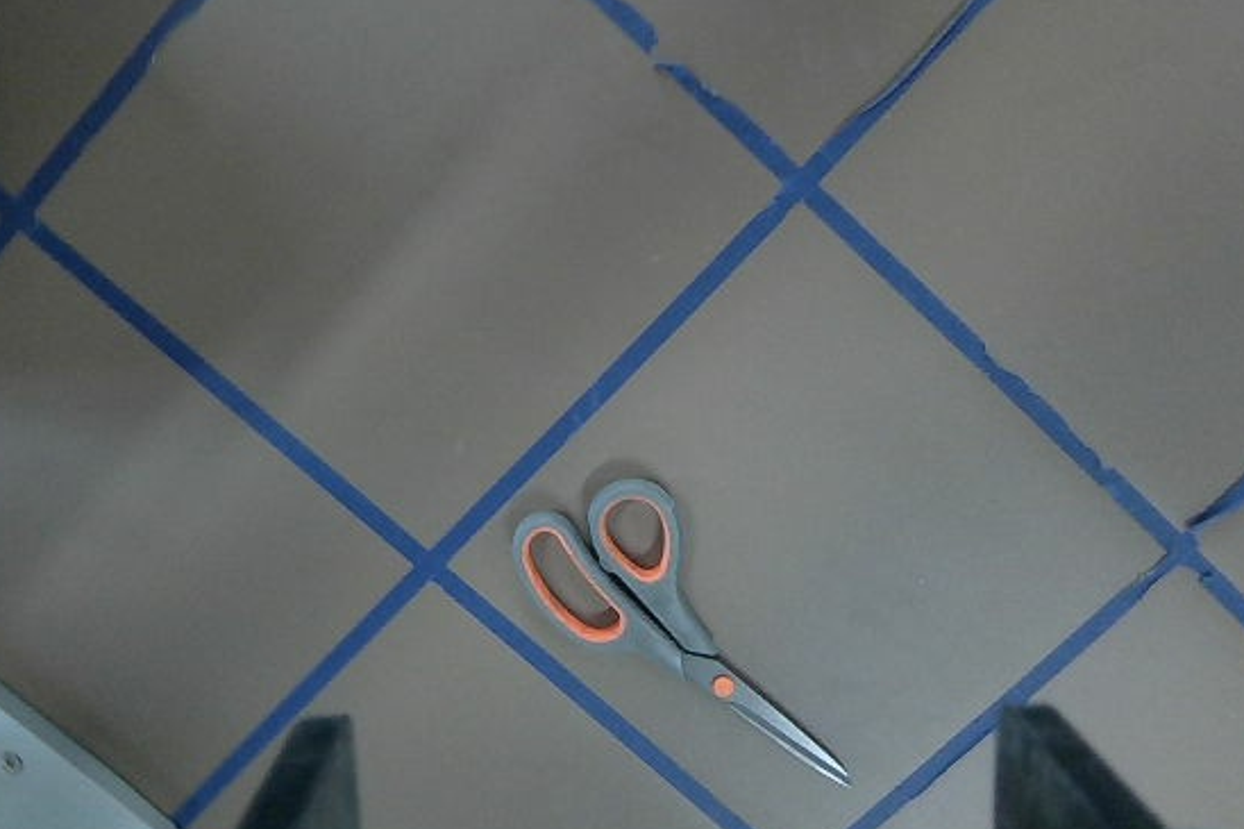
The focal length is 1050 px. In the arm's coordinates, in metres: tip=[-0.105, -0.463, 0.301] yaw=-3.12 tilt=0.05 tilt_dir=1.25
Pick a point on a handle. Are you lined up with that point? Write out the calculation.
Handle: at (627, 627)
Where the gripper would land: (634, 384)
Gap right in the picture ≈ -0.005 m
Gap up in the picture ≈ -0.111 m
Picture right, in the arm's axes = (cos(yaw), sin(yaw)) = (cos(-3.12), sin(-3.12)) = (-1.000, -0.022)
Picture up, in the arm's axes = (-sin(yaw), cos(yaw)) = (0.022, -1.000)
Move = gap right · picture right + gap up · picture up = -0.005 · (-1.000, -0.022) + (-0.111) · (0.022, -1.000) = (0.003, 0.111) m
Target = tip + move = (-0.105, -0.463) + (0.003, 0.111) = (-0.102, -0.352) m
Length of the move = √(0.003² + 0.111²) = 0.111 m
Lined up (within 0.02 m)? 0.111 ≥ 0.02, so no
